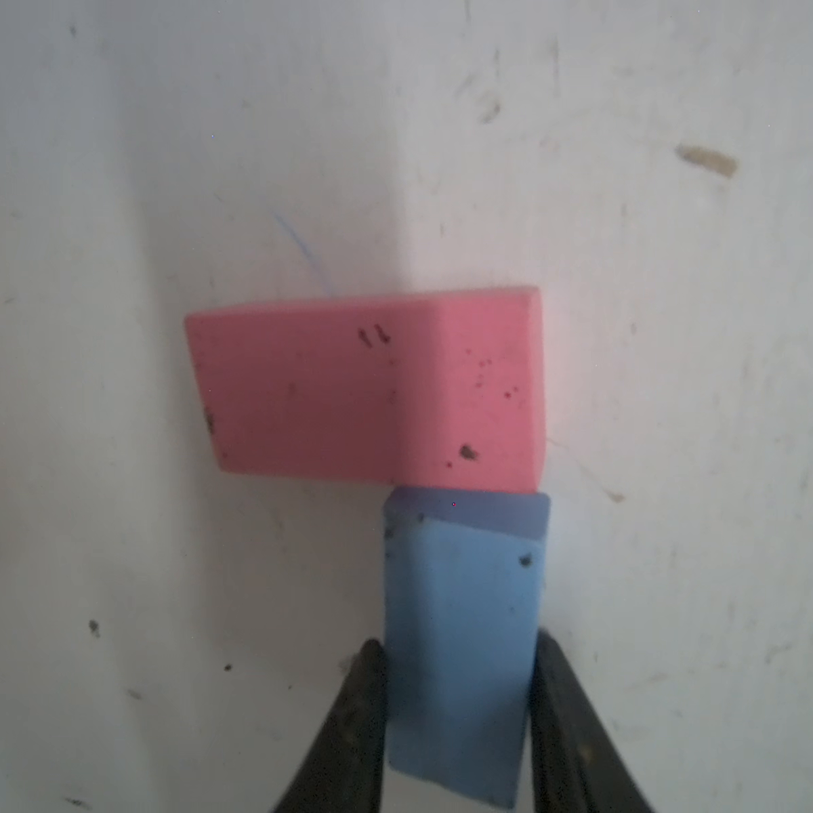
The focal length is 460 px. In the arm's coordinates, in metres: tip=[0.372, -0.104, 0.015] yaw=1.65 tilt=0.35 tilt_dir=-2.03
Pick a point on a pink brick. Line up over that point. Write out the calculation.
Pink brick: pixel (368, 387)
Where the gripper would land: (458, 655)
Gap right in the image ≈ -0.012 m
Gap up in the image ≈ 0.056 m
Image right, in the arm's axes = (cos(yaw), sin(yaw)) = (cos(1.65), sin(1.65)) = (-0.079, 0.997)
Image up, in the arm's axes = (-sin(yaw), cos(yaw)) = (-0.997, -0.079)
Move = gap right · image right + gap up · image up = -0.012 · (-0.079, 0.997) + 0.056 · (-0.997, -0.079) = (-0.055, -0.016) m
Goal = tip + move = (0.372, -0.104) + (-0.055, -0.016) = (0.317, -0.120) m
Length of the move = √((-0.055)² + (-0.016)²) = 0.057 m
Lined up before moving (within 0.02 m)? 0.057 ≥ 0.02, so no
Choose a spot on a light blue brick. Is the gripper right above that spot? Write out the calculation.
Light blue brick: pixel (463, 577)
Where the gripper would land: (458, 655)
Gap right in the image ≈ 0.004 m
Gap up in the image ≈ 0.027 m
Image right, in the arm's axes = (cos(yaw), sin(yaw)) = (cos(1.65), sin(1.65)) = (-0.079, 0.997)
Image up, in the arm's axes = (-sin(yaw), cos(yaw)) = (-0.997, -0.079)
Move = gap right · image right + gap up · image up = 0.004 · (-0.079, 0.997) + 0.027 · (-0.997, -0.079) = (-0.027, 0.002) m
Goal = tip + move = (0.372, -0.104) + (-0.027, 0.002) = (0.345, -0.102) m
Length of the move = √((-0.027)² + 0.002²) = 0.027 m
Lined up (within 0.02 m)? 0.027 ≥ 0.02, so no
